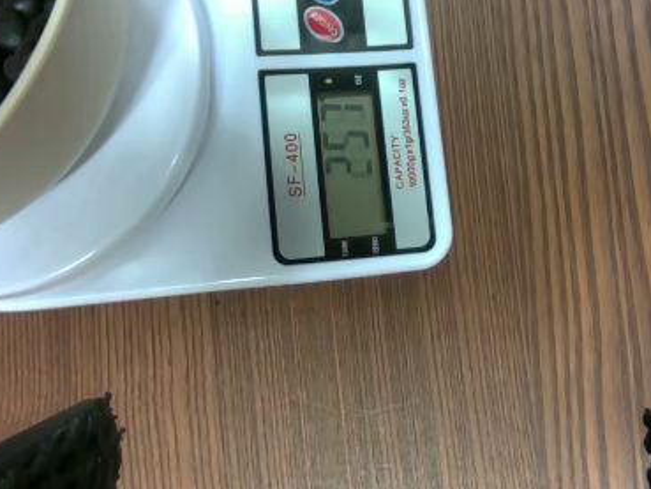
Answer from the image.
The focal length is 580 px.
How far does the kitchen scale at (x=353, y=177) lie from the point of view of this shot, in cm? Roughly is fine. 20 centimeters
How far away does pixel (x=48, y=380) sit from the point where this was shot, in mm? 226 millimeters
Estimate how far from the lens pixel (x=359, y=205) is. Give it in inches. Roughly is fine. 8 inches
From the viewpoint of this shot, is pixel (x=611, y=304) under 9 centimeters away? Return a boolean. false
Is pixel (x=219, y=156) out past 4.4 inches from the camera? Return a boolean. true
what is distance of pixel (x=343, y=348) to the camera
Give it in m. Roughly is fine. 0.21 meters
